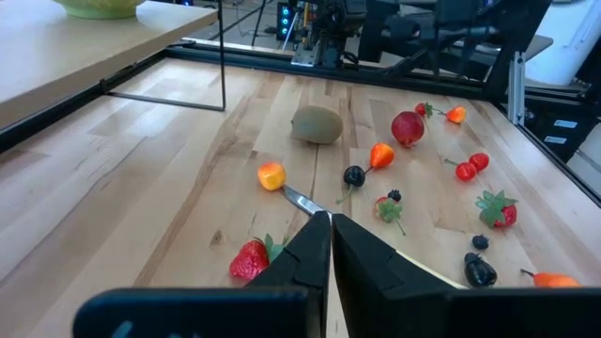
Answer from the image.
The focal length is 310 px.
Which item is farther from the fingertips of the robot's gripper, the strawberry seen at (500, 210) or the knife blade seen at (301, 201)?
=> the strawberry
Consider the kiwi seen at (315, 121). Is the strawberry seen at (500, 210) to its right or its left in the image?
=> right
To be placed on the strawberry seen at (500, 210), does the kiwi seen at (315, 121) have to go down or up in the frame?
=> down
